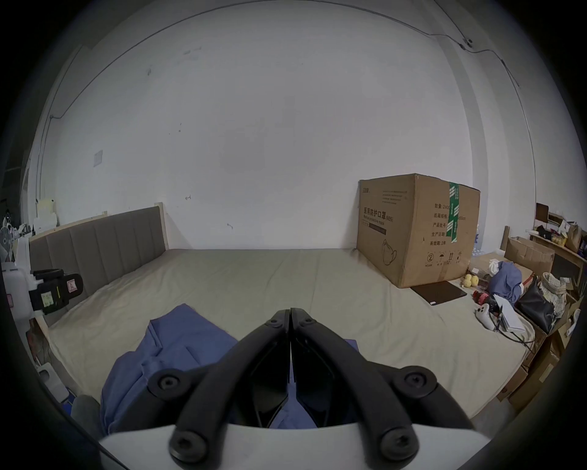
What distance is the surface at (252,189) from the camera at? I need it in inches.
About 44.5 inches
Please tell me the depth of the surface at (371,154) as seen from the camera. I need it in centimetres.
About 107.3 centimetres
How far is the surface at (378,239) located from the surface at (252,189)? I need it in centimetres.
About 85.0 centimetres
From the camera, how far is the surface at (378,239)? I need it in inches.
About 35.2 inches
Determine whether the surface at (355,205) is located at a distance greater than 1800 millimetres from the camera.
No
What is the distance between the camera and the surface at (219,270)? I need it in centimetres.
About 84.3 centimetres
